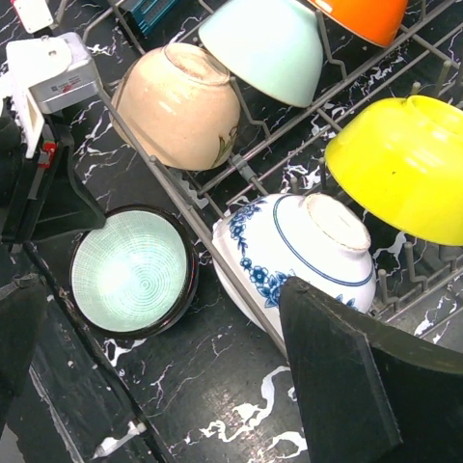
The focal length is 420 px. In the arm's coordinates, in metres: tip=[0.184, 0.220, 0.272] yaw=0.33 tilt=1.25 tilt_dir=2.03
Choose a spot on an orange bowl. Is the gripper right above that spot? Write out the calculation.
Orange bowl: pixel (368, 18)
Spot straight below the gripper: (268, 348)
Error right in the image: about 0.116 m
Error up in the image: about 0.239 m
Image right, in the arm's axes = (cos(yaw), sin(yaw)) = (cos(0.33), sin(0.33)) = (0.946, 0.324)
Image up, in the arm's axes = (-sin(yaw), cos(yaw)) = (-0.324, 0.946)
Move = error right * image right + error up * image up = 0.116 * (0.946, 0.324) + 0.239 * (-0.324, 0.946) = (0.032, 0.264) m
Target = tip + move = (0.184, 0.220) + (0.032, 0.264) = (0.216, 0.484) m
Distance to move = sqrt(0.032^2 + 0.264^2) = 0.266 m
Lined up (within 0.02 m)? 0.266 >= 0.02, so no
